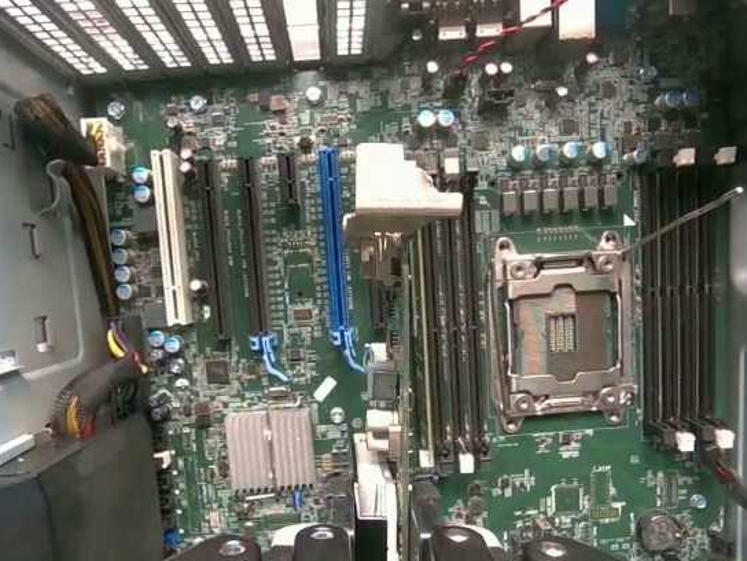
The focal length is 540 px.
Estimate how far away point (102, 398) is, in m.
0.22
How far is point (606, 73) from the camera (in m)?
0.27
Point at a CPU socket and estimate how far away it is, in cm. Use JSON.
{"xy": [560, 312], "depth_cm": 28.1}
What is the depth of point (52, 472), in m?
0.18
